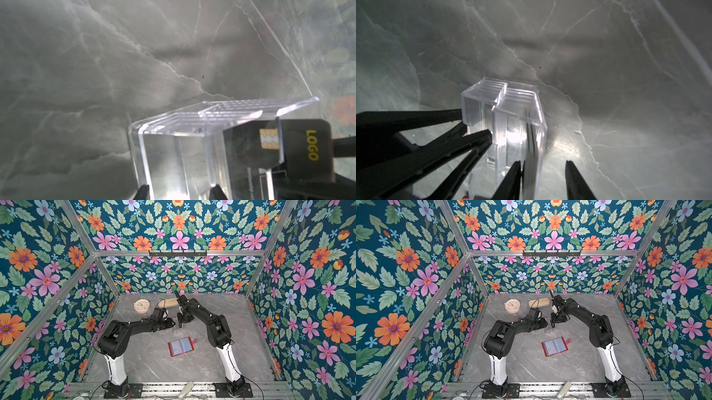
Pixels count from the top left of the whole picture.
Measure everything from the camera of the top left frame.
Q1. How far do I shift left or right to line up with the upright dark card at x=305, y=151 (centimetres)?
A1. 6.6 cm to the right.

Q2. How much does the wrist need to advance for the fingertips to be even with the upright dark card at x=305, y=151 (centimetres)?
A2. 0.6 cm.

